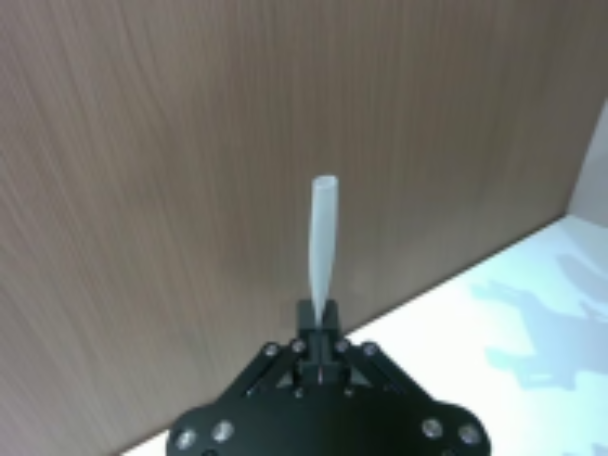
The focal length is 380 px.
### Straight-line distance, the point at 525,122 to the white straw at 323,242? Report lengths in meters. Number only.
0.479

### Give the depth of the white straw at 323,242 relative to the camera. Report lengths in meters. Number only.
0.138

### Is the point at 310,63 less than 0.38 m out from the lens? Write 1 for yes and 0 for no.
1

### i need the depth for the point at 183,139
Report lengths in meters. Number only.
0.269

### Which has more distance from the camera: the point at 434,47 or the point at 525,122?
point at 525,122

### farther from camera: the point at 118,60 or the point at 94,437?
point at 94,437

